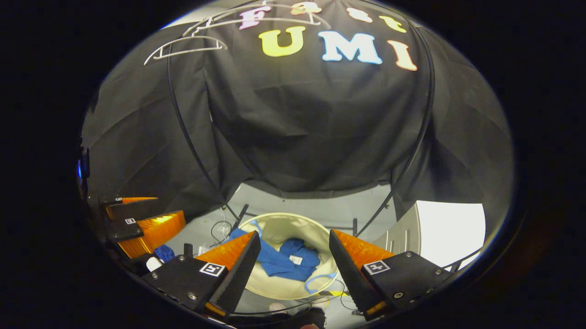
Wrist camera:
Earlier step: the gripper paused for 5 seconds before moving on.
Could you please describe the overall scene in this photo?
A fisheye view shows a gripper with orange and black fingers reaching toward a round, cream-coloured container with blue fabric inside. Black cloth hangs behind it, decorated with colourful letters and with white hangers near the top. Another orange and black gripper is visible at the left, and a white boxy object stands at the right.
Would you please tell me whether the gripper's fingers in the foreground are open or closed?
Open
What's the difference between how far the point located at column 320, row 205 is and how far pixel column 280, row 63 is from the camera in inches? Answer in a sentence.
How much farther the point located at column 320, row 205 is than pixel column 280, row 63 from the camera: 21.3 in.
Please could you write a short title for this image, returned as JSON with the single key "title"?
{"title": "Gripper Reaching Toward Blue Fabric in a Round Container"}
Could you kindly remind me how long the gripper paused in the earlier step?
5 seconds
